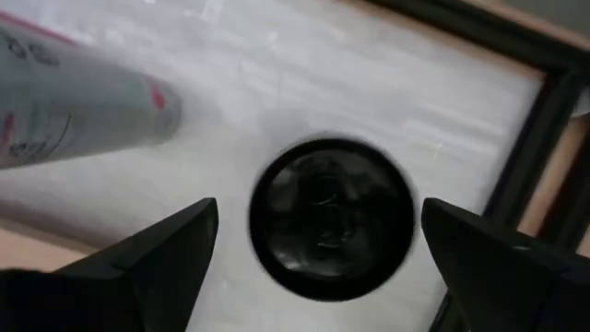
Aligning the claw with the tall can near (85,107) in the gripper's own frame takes 10.2 cm to the left and 3.4 cm up.
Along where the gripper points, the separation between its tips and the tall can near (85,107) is 3.3 cm.
